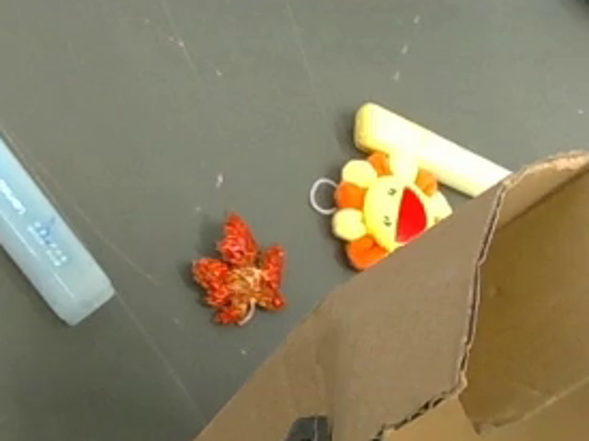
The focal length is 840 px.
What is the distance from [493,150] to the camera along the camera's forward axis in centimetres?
49.6

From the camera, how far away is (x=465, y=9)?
53.2 centimetres

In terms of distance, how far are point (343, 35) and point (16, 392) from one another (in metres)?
0.260

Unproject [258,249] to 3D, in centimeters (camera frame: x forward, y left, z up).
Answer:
(36.4, 1.5, -1.3)

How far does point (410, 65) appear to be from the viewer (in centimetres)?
48.0

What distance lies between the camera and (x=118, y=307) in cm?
32.1

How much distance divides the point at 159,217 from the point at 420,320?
0.726 feet

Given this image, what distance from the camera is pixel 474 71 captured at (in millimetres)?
513

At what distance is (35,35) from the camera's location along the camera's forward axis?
1.140 feet

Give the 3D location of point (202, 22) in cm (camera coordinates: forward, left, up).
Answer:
(40.2, 4.2, 9.0)

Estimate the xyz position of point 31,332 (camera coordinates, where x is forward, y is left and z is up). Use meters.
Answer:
(0.298, 0.093, -0.040)

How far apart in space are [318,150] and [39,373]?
179 mm

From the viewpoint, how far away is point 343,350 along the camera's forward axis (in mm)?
152

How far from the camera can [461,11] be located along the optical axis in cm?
52.7

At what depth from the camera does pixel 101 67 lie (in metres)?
0.359

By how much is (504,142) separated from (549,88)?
0.249ft

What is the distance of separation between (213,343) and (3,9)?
15.4cm

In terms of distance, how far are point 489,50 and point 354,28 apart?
11.2 cm
